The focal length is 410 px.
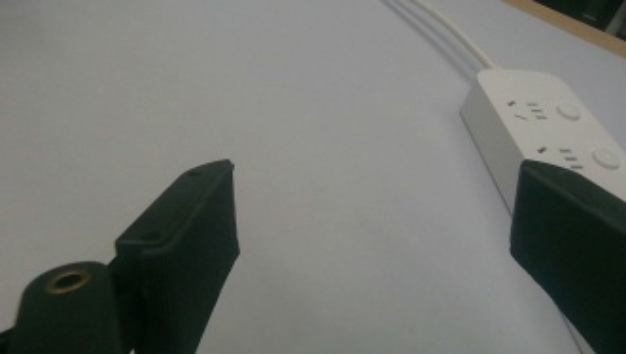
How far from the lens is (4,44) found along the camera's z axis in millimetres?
284

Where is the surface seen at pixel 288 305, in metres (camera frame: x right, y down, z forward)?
(-0.010, 0.055, 0.179)

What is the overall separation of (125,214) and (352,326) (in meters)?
0.12

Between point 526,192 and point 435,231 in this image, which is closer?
point 526,192

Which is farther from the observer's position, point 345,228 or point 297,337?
point 345,228

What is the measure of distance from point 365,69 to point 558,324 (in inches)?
8.23

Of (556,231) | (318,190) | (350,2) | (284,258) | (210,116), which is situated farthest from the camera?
(350,2)

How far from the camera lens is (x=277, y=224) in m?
0.21

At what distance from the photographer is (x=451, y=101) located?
293mm

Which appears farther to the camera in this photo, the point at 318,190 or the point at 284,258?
the point at 318,190

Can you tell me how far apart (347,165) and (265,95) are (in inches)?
3.12

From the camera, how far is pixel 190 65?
0.29 meters

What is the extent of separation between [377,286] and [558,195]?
4.71 inches

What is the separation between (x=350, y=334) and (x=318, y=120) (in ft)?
0.45

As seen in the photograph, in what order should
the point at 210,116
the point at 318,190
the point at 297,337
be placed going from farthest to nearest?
the point at 210,116 > the point at 318,190 > the point at 297,337

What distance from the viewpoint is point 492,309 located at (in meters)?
0.19

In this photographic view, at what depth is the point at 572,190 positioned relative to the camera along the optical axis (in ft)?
0.26

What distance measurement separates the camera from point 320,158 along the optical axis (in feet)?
0.79

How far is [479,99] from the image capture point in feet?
0.84

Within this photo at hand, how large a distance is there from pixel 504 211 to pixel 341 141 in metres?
0.10

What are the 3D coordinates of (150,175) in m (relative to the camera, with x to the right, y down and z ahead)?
(-0.086, -0.001, 0.220)

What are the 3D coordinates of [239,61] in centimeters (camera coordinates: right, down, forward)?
(-5.4, -8.5, 30.1)

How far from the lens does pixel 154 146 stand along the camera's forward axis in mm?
234
